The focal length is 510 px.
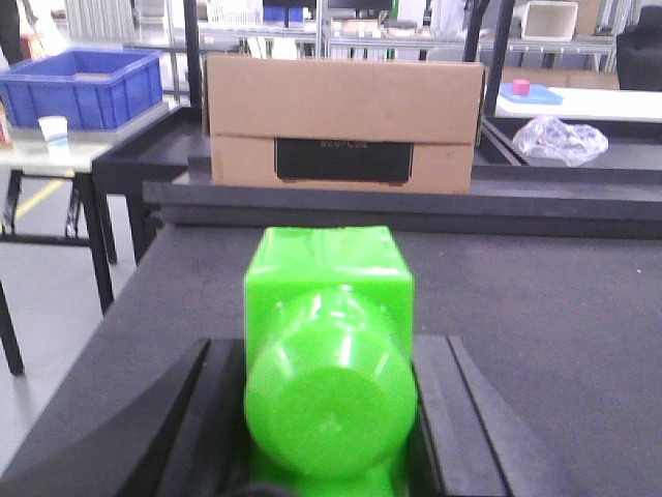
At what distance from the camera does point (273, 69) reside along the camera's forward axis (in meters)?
0.834

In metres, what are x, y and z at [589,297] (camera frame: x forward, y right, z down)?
(0.753, 0.395, 0.108)

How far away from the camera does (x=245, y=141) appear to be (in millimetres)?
874

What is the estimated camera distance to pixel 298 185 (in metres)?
0.904

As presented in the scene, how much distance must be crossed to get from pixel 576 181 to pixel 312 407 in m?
1.198

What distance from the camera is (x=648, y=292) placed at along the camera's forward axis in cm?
77.3

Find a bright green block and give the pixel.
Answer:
(329, 291)

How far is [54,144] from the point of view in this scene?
1334 mm

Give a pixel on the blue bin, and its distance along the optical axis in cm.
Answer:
(84, 84), 136.9 cm

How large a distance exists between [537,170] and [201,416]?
3.742 feet

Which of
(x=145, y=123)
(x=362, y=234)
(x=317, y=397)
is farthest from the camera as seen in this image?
(x=145, y=123)

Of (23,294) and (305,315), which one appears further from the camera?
(23,294)

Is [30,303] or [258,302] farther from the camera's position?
[30,303]

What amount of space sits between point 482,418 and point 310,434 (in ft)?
0.094

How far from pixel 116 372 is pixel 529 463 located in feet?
1.953

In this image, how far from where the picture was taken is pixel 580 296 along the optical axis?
0.755 meters

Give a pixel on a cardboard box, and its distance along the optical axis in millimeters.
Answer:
[343, 124], 864 millimeters

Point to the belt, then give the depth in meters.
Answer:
(548,312), 0.719 meters

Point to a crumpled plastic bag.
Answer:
(559, 140)

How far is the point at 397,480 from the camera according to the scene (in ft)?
0.296

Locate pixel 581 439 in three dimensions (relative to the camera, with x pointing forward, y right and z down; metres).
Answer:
(0.521, 0.266, 0.218)

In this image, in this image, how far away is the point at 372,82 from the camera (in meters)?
0.840
